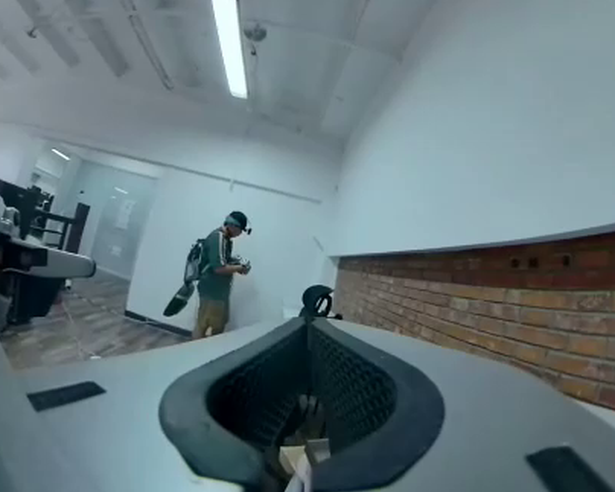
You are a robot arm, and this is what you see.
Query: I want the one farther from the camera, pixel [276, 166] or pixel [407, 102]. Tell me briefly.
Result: Pixel [276, 166], it's more distant.
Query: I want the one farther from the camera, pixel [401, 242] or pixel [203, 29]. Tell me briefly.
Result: Pixel [203, 29], it's more distant.
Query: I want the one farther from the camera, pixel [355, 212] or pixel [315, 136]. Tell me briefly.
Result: Pixel [315, 136], it's more distant.
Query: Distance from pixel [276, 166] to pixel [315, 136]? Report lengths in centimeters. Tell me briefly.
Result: Roughly 76 cm.
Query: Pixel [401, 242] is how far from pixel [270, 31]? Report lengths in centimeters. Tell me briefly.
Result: roughly 225 cm
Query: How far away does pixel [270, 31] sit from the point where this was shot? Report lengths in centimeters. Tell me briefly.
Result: 162 cm, roughly.
